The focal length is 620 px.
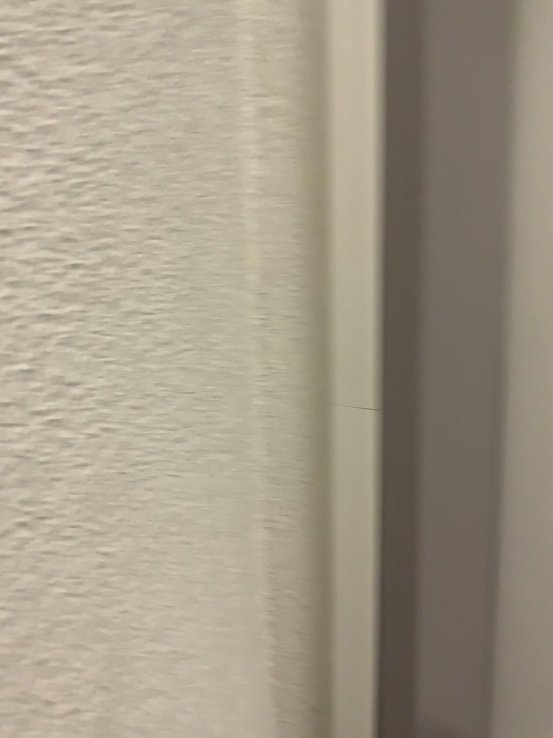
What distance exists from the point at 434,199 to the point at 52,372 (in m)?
0.34

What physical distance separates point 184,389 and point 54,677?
164mm

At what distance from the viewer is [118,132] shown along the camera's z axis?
27 cm

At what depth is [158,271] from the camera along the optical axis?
0.31 meters

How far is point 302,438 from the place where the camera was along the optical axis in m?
0.46

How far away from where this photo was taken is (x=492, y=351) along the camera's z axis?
1.61 ft

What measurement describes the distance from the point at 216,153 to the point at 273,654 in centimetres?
40

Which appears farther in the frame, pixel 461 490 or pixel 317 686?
pixel 317 686

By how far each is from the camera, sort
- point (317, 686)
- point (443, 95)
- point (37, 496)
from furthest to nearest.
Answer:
1. point (317, 686)
2. point (443, 95)
3. point (37, 496)

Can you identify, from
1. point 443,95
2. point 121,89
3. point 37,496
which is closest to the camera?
point 37,496

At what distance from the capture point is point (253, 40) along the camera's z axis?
16.3 inches

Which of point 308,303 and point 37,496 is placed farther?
point 308,303

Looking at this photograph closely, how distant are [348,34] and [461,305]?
19cm

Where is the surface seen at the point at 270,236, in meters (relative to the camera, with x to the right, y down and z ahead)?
(0.00, -0.09, 0.46)

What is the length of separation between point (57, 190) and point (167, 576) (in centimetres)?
20

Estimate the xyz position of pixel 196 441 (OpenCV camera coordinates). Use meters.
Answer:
(-0.05, 0.05, 0.37)

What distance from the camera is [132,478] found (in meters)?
0.29

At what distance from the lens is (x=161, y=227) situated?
0.32 meters

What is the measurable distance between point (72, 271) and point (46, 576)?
115mm

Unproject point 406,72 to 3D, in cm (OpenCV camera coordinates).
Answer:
(8, -18, 38)

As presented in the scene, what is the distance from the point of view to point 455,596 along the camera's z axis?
0.52 meters

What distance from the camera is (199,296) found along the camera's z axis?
0.38 metres

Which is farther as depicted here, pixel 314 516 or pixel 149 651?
pixel 314 516
